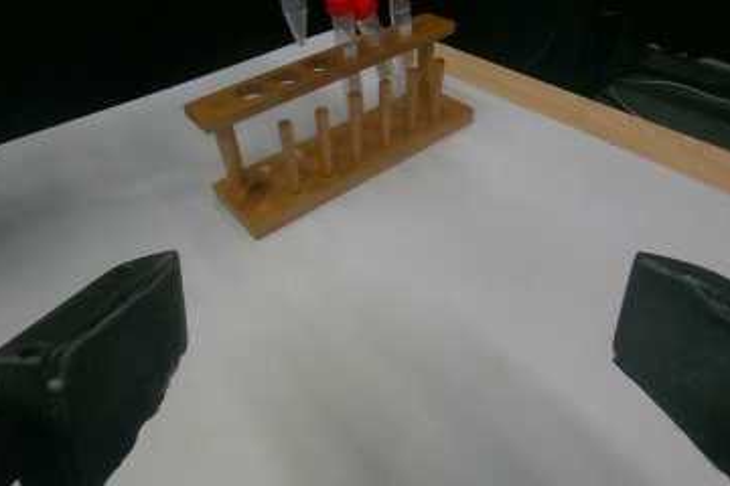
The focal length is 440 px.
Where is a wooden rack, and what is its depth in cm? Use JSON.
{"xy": [270, 191], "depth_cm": 34.2}
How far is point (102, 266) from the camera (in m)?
0.314
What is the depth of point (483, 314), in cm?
27.0
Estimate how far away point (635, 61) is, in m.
1.733
